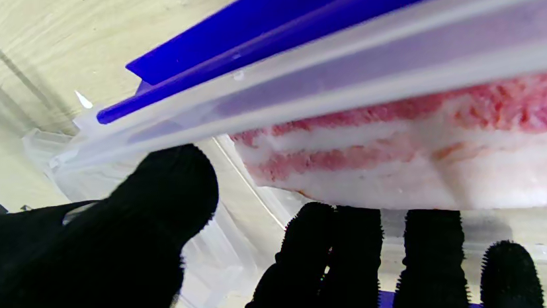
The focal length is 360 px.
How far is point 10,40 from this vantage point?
22.2 cm

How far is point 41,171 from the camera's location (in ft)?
1.143

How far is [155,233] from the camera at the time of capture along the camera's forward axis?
6.7cm

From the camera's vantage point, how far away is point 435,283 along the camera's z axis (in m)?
0.101

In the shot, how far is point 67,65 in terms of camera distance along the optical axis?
21.0 cm

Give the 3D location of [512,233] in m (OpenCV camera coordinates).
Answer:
(0.093, 0.031, 0.133)

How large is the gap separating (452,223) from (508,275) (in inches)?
0.93

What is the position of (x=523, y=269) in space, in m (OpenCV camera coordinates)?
(0.080, 0.037, 0.108)

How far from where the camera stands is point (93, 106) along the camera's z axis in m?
0.225

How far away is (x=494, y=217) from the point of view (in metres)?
0.132

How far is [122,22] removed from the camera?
0.165 m

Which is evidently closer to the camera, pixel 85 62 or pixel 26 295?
pixel 26 295

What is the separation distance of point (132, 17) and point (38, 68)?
0.351ft

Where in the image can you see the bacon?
(489, 138)

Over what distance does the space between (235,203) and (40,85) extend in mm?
147

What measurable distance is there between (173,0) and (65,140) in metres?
0.184
